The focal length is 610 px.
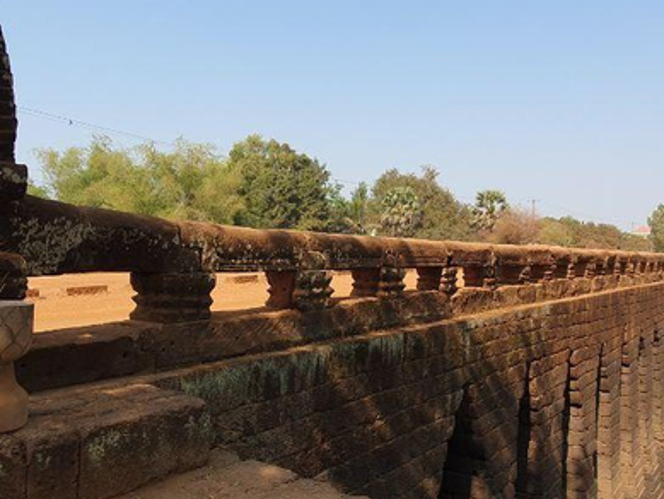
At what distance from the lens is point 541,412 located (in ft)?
26.7

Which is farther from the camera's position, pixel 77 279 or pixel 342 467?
pixel 77 279

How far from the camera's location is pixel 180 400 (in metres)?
2.80

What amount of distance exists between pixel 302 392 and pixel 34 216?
2.16 meters

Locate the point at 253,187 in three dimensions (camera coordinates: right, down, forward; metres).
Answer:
(-5.80, -4.49, 43.74)

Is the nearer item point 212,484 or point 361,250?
point 212,484

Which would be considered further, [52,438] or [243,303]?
[243,303]

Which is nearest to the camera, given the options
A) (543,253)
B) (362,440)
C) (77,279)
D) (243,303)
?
(362,440)

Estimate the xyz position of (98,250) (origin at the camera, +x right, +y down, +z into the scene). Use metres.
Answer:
(-1.25, 0.01, 3.10)

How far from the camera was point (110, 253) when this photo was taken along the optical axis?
3170 mm

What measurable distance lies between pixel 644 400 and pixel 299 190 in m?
32.5

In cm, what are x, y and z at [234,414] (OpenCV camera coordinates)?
(-59, 96, 360)

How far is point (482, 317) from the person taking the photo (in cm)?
684

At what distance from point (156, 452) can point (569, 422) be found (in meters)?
8.01

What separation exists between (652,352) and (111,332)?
14276 mm

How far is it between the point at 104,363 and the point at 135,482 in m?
0.84

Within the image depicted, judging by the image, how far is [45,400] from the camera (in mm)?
2639

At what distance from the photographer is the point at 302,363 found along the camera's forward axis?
415cm

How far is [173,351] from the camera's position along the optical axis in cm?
349

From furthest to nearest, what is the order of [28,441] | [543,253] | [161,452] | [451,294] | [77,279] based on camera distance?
1. [77,279]
2. [543,253]
3. [451,294]
4. [161,452]
5. [28,441]

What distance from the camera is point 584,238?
6283cm

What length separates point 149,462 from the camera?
2.51 meters

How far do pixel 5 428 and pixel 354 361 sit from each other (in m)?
2.89
